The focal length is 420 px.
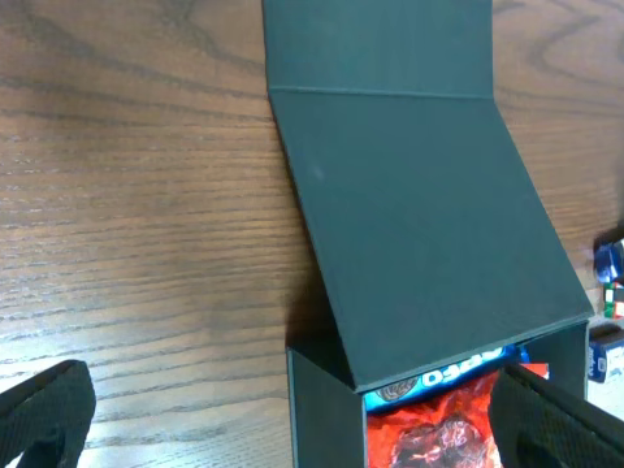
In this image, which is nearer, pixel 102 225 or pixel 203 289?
pixel 102 225

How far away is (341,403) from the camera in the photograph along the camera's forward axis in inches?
8.85

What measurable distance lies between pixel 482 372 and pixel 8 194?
31.2 centimetres

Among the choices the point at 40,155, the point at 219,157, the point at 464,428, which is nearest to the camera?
the point at 40,155

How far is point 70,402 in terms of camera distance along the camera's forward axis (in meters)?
0.084

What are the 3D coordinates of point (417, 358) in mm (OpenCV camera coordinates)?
(55, 65, 223)

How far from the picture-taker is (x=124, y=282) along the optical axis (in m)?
0.227

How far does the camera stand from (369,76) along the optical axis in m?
0.291

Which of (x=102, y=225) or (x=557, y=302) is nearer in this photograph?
(x=102, y=225)

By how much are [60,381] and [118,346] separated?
0.531ft

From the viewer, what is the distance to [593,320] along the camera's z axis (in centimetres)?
45.3

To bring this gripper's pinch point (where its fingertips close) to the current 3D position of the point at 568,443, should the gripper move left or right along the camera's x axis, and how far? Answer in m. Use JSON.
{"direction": "right", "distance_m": 0.049}

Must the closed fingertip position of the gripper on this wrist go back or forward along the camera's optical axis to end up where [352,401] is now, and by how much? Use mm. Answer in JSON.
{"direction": "forward", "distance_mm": 121}

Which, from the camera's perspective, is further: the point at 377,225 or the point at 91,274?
the point at 377,225

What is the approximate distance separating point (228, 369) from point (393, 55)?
9.45 inches

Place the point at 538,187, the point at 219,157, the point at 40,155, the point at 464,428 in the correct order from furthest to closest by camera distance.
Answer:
the point at 538,187, the point at 464,428, the point at 219,157, the point at 40,155

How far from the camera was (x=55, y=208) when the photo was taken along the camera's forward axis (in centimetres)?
20.8

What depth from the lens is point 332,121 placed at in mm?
267

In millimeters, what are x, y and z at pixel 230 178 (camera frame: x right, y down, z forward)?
(-49, -33, 252)

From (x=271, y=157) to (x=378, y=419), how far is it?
0.560 feet

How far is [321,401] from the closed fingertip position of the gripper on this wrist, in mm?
162

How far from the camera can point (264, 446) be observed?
0.908 feet

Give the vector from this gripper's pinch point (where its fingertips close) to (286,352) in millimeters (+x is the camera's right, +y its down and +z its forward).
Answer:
(-11, 45, 184)

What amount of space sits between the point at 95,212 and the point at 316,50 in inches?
6.61

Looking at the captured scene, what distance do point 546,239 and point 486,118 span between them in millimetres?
102

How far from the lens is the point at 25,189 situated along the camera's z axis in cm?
20.1

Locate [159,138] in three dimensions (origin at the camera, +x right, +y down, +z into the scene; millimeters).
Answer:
(-85, -53, 230)
